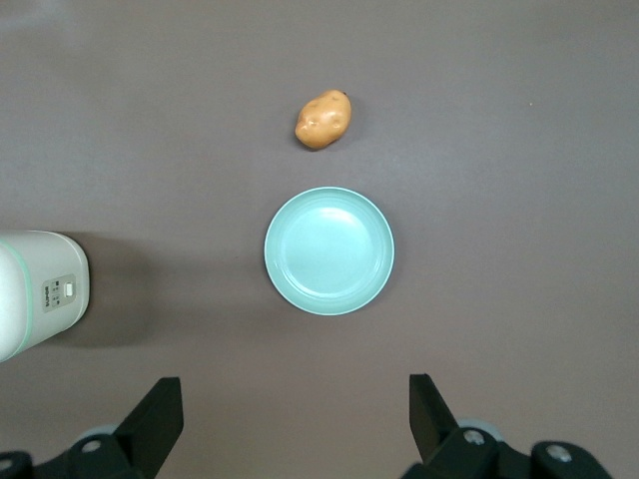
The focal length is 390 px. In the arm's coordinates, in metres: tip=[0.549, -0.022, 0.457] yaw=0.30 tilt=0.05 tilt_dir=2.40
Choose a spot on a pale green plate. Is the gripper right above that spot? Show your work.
Pale green plate: at (329, 248)
Where the gripper would land: (326, 249)
Error right in the image ≈ 0.006 m
Error up in the image ≈ -0.001 m
Image right, in the arm's axes = (cos(yaw), sin(yaw)) = (cos(0.30), sin(0.30)) = (0.955, 0.296)
Image up, in the arm's axes = (-sin(yaw), cos(yaw)) = (-0.296, 0.955)
Move = error right × image right + error up × image up = 0.006 × (0.955, 0.296) + (-0.001) × (-0.296, 0.955) = (0.006, 0.001) m
New position = tip + move = (0.549, -0.022) + (0.006, 0.001) = (0.555, -0.021) m
Distance to move = √(0.006² + 0.001²) = 0.006 m
Lined up (within 0.02 m)? 0.006 < 0.02, so yes
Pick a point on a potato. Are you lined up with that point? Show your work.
Potato: at (324, 117)
Where the gripper would land: (326, 249)
Error right in the image ≈ 0.003 m
Error up in the image ≈ 0.190 m
Image right, in the arm's axes = (cos(yaw), sin(yaw)) = (cos(0.30), sin(0.30)) = (0.955, 0.296)
Image up, in the arm's axes = (-sin(yaw), cos(yaw)) = (-0.296, 0.955)
Move = error right × image right + error up × image up = 0.003 × (0.955, 0.296) + 0.190 × (-0.296, 0.955) = (-0.053, 0.182) m
New position = tip + move = (0.549, -0.022) + (-0.053, 0.182) = (0.496, 0.160) m
Distance to move = √((-0.053)² + 0.182²) = 0.190 m
Lined up (within 0.02 m)? 0.190 ≥ 0.02, so no
